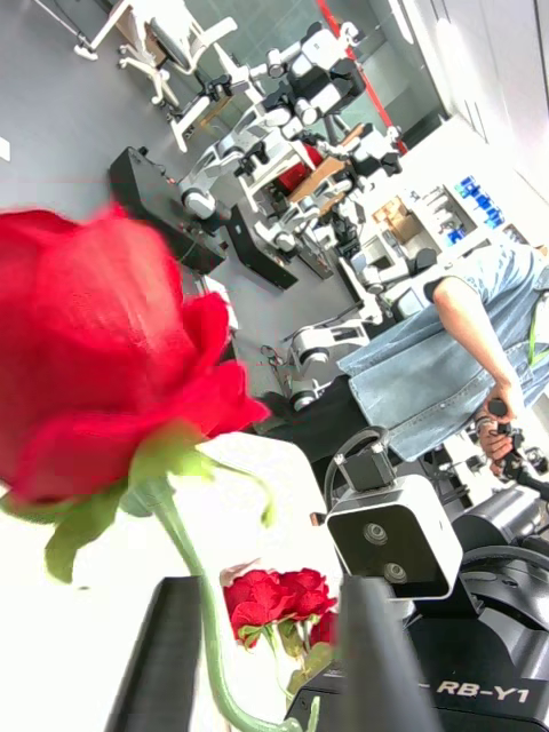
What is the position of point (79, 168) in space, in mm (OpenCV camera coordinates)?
(-1066, -1096, 2464)

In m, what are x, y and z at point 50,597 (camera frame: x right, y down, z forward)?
(-0.211, 0.221, 0.424)

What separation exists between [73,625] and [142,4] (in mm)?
4917

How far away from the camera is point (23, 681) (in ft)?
1.218

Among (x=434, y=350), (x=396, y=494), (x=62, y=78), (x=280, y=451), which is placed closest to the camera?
(x=396, y=494)

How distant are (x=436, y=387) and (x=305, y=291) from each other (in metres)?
3.517

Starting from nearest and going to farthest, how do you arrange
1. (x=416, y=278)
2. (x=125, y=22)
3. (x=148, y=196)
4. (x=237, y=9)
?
1. (x=416, y=278)
2. (x=148, y=196)
3. (x=125, y=22)
4. (x=237, y=9)

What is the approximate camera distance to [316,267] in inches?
206.77

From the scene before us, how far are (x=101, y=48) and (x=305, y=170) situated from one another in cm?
247.8

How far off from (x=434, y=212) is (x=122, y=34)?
397.1cm

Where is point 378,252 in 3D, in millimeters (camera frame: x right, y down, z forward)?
(1399, -1508, 5919)

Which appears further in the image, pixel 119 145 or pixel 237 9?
pixel 237 9

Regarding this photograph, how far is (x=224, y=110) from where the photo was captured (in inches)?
193.21

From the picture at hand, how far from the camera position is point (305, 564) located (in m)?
0.700

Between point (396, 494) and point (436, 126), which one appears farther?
point (436, 126)

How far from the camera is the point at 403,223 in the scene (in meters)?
5.840

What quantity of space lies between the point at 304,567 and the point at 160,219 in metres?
2.213

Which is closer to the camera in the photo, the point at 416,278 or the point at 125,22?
the point at 416,278

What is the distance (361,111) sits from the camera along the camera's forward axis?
5.866m

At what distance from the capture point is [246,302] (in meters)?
3.257

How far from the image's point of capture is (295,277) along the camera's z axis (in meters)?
4.071

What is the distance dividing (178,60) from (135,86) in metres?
0.499

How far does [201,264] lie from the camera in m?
2.809
